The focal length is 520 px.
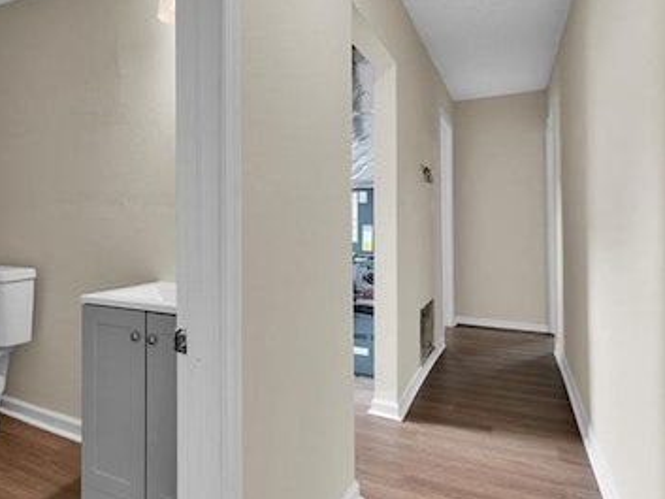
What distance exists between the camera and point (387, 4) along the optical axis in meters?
2.68

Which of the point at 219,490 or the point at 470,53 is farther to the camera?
the point at 470,53

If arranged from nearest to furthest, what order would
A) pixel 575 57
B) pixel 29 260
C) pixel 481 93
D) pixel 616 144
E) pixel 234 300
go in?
pixel 234 300
pixel 616 144
pixel 29 260
pixel 575 57
pixel 481 93

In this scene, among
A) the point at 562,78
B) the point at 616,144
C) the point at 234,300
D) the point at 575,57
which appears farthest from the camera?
the point at 562,78

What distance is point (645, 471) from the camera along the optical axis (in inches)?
71.1

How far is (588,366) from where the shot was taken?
9.76ft

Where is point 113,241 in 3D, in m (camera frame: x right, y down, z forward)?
(-1.06, -0.04, 2.36)

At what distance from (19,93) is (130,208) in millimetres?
1017

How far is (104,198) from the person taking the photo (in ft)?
7.73

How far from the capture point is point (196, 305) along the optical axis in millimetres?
1132

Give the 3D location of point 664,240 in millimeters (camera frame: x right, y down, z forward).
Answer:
(827, -33, 1523)

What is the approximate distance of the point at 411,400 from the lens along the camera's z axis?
3416 millimetres

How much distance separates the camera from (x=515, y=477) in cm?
254

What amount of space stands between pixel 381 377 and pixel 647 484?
1.52 metres

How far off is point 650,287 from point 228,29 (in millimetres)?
1362

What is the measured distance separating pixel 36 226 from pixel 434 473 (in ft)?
7.48

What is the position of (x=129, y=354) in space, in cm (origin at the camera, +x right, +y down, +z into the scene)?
(-70, 36, 169)

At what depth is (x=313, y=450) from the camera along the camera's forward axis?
171 cm

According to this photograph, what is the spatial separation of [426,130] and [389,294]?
146 cm

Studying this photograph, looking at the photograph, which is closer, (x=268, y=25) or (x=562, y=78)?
(x=268, y=25)

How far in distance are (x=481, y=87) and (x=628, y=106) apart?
3.58m

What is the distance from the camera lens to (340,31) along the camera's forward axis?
6.24ft
